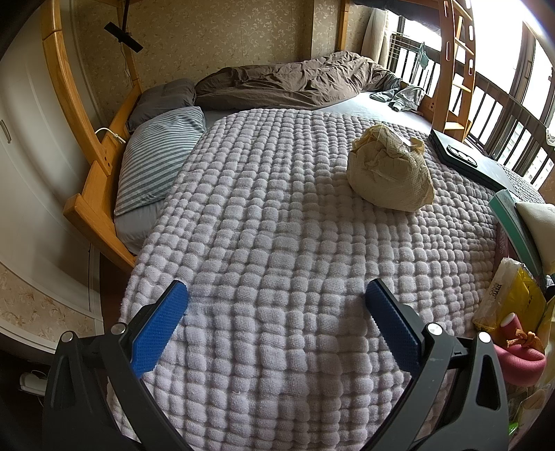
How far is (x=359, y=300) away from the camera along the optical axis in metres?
0.101

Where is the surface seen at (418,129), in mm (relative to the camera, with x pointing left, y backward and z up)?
(-901, -1034, 612)

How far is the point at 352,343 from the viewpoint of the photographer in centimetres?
8.8

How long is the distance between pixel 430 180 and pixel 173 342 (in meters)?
0.182

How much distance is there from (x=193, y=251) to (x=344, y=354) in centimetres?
9.8

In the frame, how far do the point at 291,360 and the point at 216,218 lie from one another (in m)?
0.093

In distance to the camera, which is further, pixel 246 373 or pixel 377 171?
pixel 377 171

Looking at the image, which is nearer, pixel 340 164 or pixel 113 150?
pixel 340 164

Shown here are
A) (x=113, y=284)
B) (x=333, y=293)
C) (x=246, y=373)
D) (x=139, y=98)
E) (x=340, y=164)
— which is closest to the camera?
(x=246, y=373)

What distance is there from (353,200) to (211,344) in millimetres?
123

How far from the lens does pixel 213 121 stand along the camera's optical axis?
956 millimetres

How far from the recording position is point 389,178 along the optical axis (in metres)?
0.120

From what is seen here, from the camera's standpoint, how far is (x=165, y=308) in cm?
7.8

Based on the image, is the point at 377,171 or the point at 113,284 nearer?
the point at 377,171

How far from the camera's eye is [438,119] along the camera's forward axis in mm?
769

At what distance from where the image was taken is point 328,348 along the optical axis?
0.087 meters

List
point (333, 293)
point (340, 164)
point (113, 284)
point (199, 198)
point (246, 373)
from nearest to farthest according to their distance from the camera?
point (246, 373) < point (333, 293) < point (199, 198) < point (340, 164) < point (113, 284)

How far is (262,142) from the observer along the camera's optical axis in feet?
0.590

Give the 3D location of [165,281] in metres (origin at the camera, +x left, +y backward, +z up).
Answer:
(0.062, -0.103, -0.031)

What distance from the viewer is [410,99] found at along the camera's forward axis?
1.132 metres

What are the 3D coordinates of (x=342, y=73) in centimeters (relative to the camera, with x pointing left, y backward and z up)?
(-52.7, -132.6, 121.2)

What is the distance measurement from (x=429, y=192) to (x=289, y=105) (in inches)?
43.52

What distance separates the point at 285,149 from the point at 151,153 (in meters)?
0.668
